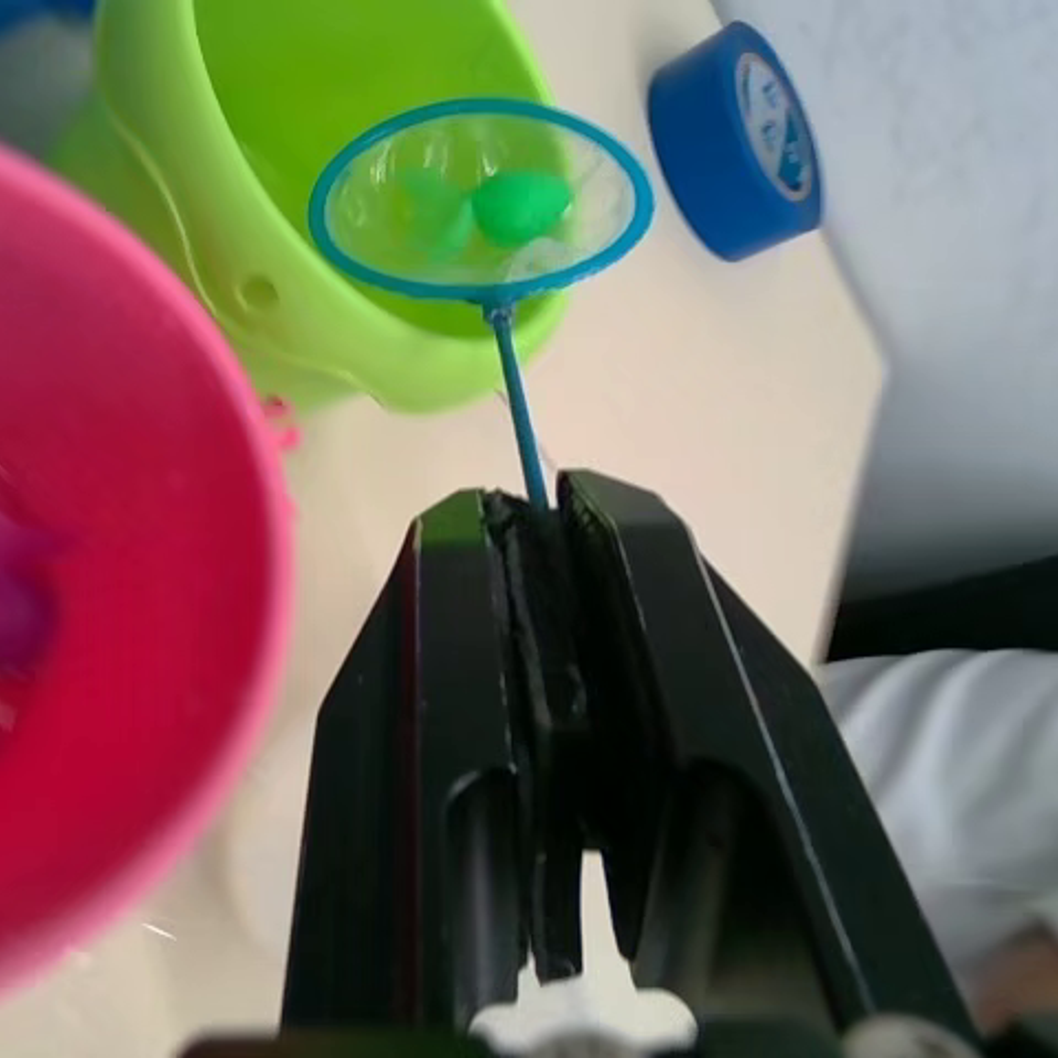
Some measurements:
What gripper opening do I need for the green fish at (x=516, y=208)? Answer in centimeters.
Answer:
about 2.1 cm
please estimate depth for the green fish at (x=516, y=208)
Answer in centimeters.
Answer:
about 18.2 cm
